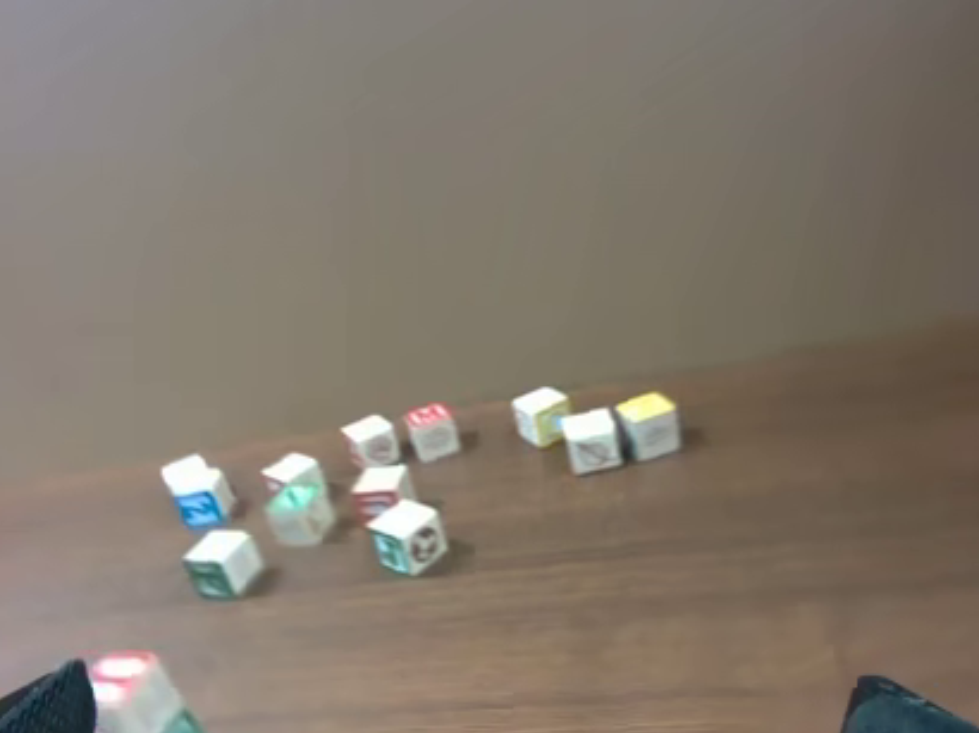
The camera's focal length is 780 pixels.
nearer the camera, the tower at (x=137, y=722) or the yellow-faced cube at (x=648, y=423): the tower
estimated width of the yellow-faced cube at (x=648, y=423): 0.037 m
